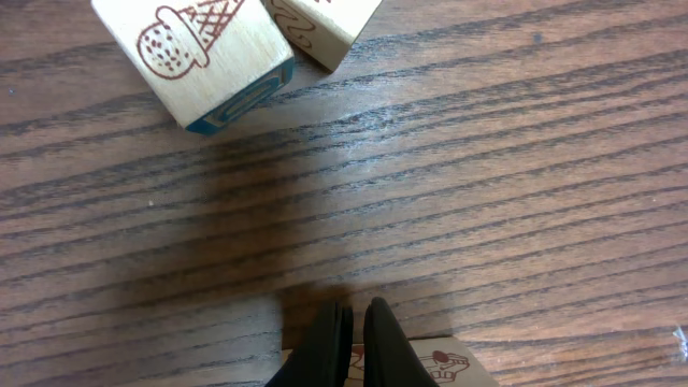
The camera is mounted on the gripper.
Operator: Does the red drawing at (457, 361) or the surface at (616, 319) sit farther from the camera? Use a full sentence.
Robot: Out of the red drawing at (457, 361) and the surface at (616, 319), the one further from the camera is the surface at (616, 319).
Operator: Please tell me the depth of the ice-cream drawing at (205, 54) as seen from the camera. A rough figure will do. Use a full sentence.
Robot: The z-distance from the camera to the ice-cream drawing at (205, 54) is 7cm.
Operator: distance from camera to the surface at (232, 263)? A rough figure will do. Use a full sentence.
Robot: The z-distance from the camera to the surface at (232, 263) is 11cm.
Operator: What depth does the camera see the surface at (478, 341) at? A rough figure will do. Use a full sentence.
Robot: The surface at (478, 341) has a depth from the camera of 13cm.
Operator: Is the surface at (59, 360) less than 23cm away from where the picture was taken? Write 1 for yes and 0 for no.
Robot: 1
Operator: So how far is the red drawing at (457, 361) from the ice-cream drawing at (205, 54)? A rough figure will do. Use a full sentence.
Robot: The red drawing at (457, 361) and the ice-cream drawing at (205, 54) are 11cm apart.
